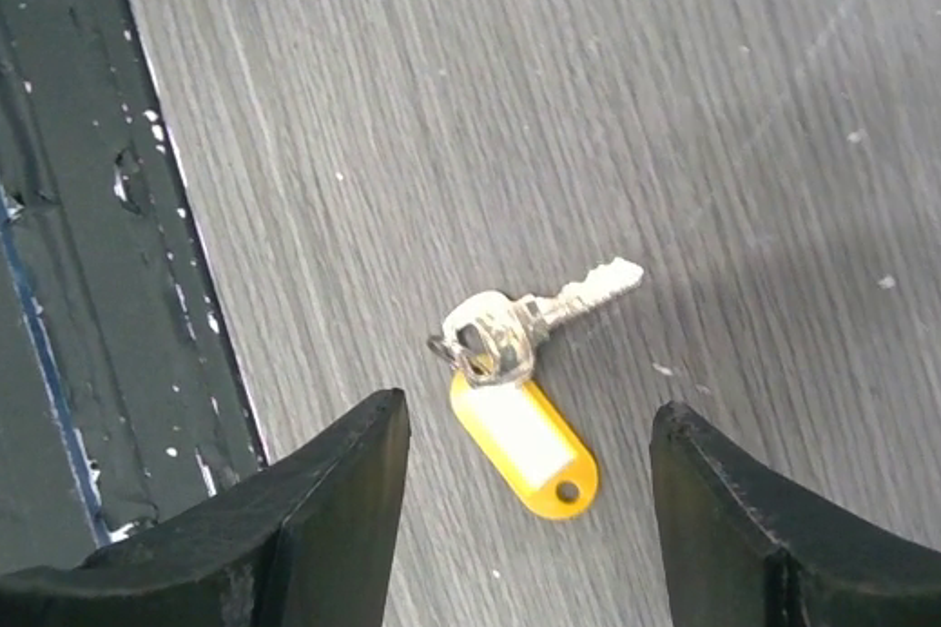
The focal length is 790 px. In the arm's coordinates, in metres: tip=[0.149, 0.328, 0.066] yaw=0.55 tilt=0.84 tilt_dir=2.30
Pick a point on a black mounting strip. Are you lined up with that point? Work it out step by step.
Black mounting strip: at (38, 238)
Where the gripper would land if lowered straight down: (571, 378)
Gap right in the image ≈ -0.162 m
Gap up in the image ≈ 0.038 m
Image right, in the arm's axes = (cos(yaw), sin(yaw)) = (cos(0.55), sin(0.55)) = (0.853, 0.523)
Image up, in the arm's axes = (-sin(yaw), cos(yaw)) = (-0.523, 0.853)
Move = gap right × image right + gap up × image up = -0.162 × (0.853, 0.523) + 0.038 × (-0.523, 0.853) = (-0.158, -0.052) m
Target = tip + move = (0.149, 0.328) + (-0.158, -0.052) = (-0.009, 0.276) m
Length of the move = √((-0.158)² + (-0.052)²) = 0.166 m
Lined up (within 0.02 m)? 0.166 ≥ 0.02, so no
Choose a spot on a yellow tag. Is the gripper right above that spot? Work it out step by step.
Yellow tag: at (523, 441)
Where the gripper would land if lowered straight down: (571, 378)
Gap right in the image ≈ -0.012 m
Gap up in the image ≈ -0.016 m
Image right, in the arm's axes = (cos(yaw), sin(yaw)) = (cos(0.55), sin(0.55)) = (0.853, 0.523)
Image up, in the arm's axes = (-sin(yaw), cos(yaw)) = (-0.523, 0.853)
Move = gap right × image right + gap up × image up = -0.012 × (0.853, 0.523) + (-0.016) × (-0.523, 0.853) = (-0.002, -0.020) m
Target = tip + move = (0.149, 0.328) + (-0.002, -0.020) = (0.147, 0.308) m
Length of the move = √((-0.002)² + (-0.020)²) = 0.02010 m
Lined up (within 0.02 m)? 0.02010 ≥ 0.02, so no
